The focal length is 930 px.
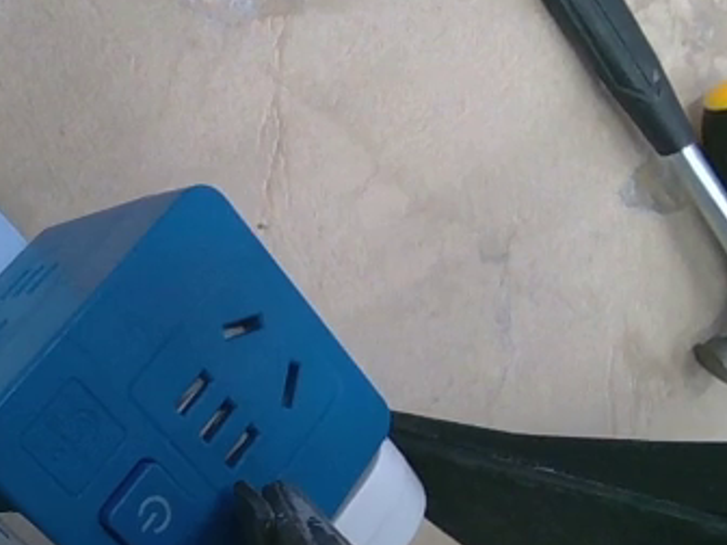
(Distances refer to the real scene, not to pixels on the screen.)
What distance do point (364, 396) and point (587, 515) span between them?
45 mm

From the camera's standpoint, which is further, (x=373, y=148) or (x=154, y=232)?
(x=373, y=148)

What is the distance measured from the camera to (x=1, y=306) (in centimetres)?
15.8

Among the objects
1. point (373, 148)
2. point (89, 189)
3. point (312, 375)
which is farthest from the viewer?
point (373, 148)

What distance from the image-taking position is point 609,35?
313 mm

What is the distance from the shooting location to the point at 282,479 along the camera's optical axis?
0.501ft

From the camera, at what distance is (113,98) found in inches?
8.91

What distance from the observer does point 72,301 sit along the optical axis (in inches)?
5.34

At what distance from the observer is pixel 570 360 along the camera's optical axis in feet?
1.067

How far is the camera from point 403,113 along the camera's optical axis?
0.282 metres

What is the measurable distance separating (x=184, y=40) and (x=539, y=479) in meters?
0.140

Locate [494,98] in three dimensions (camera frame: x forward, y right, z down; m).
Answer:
(0.304, 0.038, -0.053)

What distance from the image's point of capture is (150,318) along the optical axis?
0.456 ft

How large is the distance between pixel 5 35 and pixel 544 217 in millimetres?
180

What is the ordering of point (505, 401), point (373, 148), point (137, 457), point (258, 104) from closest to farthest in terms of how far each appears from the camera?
point (137, 457)
point (258, 104)
point (373, 148)
point (505, 401)

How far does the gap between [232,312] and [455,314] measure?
154 millimetres

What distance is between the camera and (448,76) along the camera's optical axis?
29.2cm

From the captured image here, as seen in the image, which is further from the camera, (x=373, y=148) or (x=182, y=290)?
(x=373, y=148)

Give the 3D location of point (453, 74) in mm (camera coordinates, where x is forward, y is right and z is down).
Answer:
(293, 25, -58)

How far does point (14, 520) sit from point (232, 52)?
15.2cm

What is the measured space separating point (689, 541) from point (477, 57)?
6.89 inches

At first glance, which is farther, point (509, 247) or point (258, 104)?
point (509, 247)

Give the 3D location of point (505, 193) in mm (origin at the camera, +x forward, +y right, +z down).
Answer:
(307, 42, -24)
